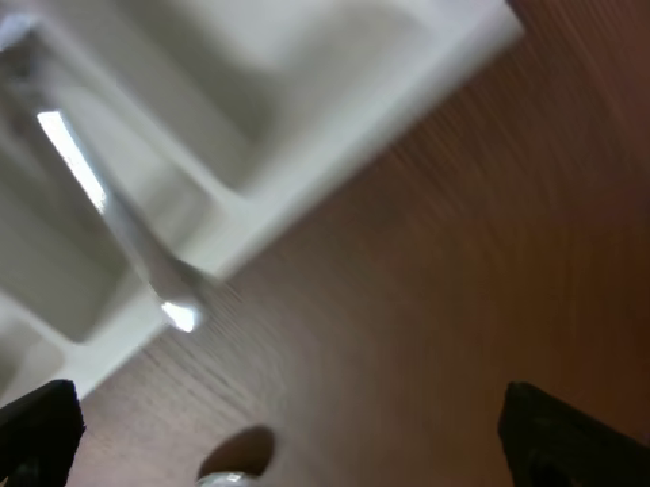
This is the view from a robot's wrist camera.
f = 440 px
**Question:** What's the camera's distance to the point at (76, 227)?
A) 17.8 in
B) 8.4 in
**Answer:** B) 8.4 in

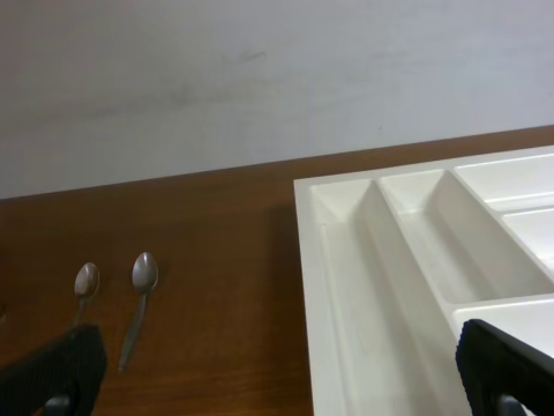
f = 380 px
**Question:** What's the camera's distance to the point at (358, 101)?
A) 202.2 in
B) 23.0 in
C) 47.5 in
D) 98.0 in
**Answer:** B) 23.0 in

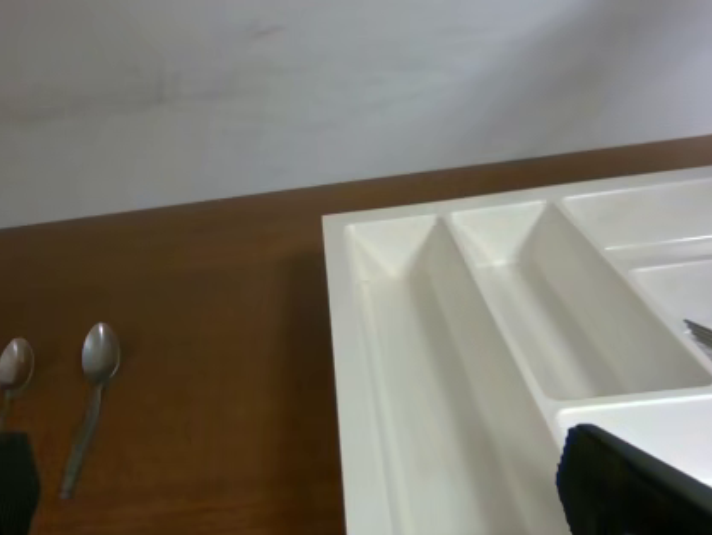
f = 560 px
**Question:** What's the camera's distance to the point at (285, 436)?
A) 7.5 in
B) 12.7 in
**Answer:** B) 12.7 in

